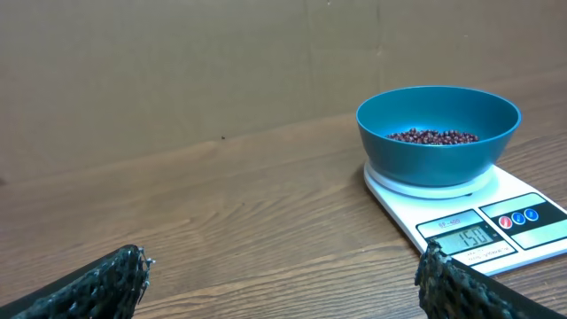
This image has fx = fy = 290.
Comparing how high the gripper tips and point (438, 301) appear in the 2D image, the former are higher.
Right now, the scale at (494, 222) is 28.0 centimetres from the gripper tips.
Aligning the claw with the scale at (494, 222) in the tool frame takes 20.7 centimetres to the right and 10.6 centimetres down.
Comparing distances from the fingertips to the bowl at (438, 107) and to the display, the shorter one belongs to the display.
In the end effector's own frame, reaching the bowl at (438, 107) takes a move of 21.0 centimetres to the right, 3.5 centimetres down and 31.3 centimetres forward.
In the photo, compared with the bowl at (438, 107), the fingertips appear lower.
